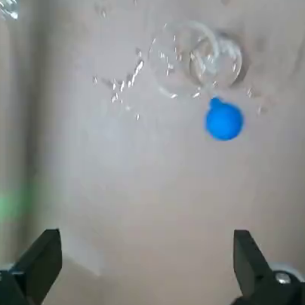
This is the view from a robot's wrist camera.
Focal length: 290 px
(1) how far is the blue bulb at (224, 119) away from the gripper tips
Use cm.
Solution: 12.8
